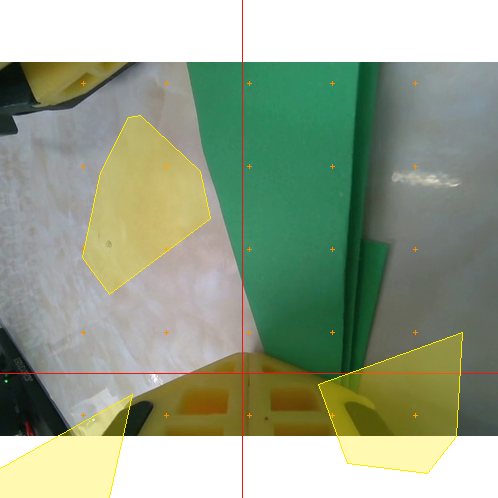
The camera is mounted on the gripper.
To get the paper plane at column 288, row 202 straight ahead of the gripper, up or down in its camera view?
Go up.
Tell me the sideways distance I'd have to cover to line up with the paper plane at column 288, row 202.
0.8 centimeters to the right, more or less.
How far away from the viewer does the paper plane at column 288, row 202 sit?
It's roughly 7.1 centimeters from the lens.
